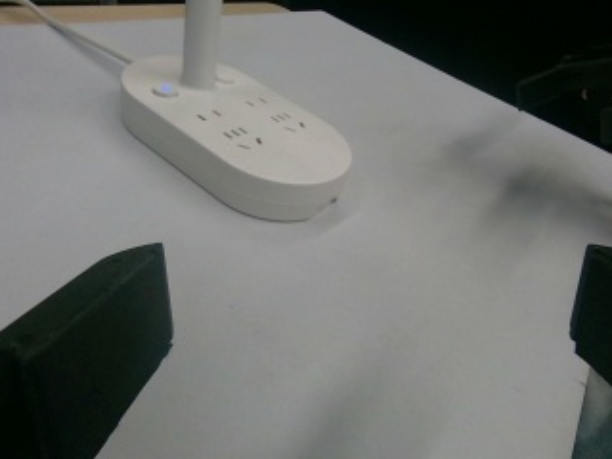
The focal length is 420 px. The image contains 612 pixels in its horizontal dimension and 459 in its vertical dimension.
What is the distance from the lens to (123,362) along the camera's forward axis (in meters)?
0.073

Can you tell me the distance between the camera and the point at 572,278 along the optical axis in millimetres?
288

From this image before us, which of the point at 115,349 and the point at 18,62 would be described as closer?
the point at 115,349

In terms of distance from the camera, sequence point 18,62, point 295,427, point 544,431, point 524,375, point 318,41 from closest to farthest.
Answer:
point 295,427 → point 544,431 → point 524,375 → point 18,62 → point 318,41

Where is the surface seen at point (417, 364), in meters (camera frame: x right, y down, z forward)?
(0.056, 0.068, 0.204)

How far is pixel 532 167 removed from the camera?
0.412 m

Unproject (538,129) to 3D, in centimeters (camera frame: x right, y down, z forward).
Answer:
(28.9, -12.5, 49.6)

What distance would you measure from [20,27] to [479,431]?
0.454 m

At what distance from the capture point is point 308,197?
250mm

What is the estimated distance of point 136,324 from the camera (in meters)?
0.076

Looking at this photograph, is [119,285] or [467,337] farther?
[467,337]

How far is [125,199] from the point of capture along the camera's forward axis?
24.2 centimetres

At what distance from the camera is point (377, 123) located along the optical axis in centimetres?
39.9

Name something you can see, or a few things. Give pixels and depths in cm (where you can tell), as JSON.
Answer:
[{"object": "white cord", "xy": [83, 39]}, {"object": "small round button", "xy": [163, 90], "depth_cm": 27.9}]

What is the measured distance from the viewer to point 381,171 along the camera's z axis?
1.097ft

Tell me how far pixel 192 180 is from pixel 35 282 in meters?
0.105

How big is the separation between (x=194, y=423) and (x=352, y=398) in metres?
0.067
